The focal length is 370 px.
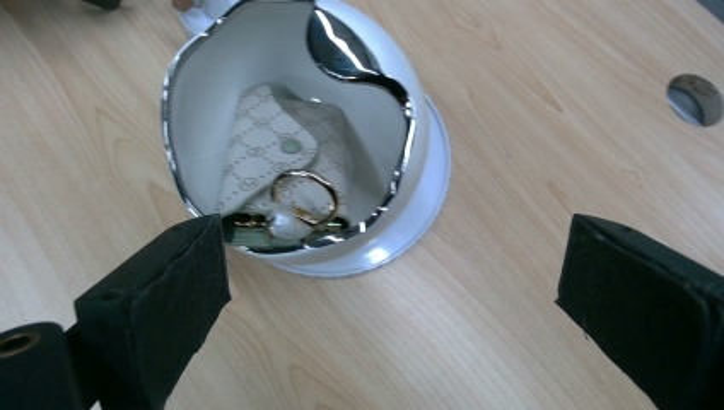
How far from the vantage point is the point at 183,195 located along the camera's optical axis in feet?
0.601

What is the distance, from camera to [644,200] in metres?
0.279

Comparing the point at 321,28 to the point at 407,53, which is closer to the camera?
the point at 321,28

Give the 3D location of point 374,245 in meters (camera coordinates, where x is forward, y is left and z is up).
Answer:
(0.240, -0.009, -0.026)

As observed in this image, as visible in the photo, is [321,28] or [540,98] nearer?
[321,28]

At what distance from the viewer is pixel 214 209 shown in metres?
0.186

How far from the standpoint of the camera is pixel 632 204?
0.277 meters

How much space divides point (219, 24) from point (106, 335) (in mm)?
176

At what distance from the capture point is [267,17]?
19.7 centimetres

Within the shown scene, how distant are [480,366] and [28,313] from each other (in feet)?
0.933

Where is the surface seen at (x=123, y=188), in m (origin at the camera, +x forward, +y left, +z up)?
(0.252, 0.162, 0.011)

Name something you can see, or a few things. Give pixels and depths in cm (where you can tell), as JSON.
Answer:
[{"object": "bowl", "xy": [205, 120], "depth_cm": 21.0}, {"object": "patterned cream pouch", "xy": [270, 140], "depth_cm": 19.2}, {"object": "gold ring", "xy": [306, 199]}]

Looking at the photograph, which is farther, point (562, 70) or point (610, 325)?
point (562, 70)

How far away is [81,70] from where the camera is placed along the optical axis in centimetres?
27.1

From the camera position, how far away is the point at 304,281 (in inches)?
9.59

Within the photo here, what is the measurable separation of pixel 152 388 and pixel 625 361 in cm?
8.9

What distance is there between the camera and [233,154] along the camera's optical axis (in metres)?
0.186

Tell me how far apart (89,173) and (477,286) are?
276 mm
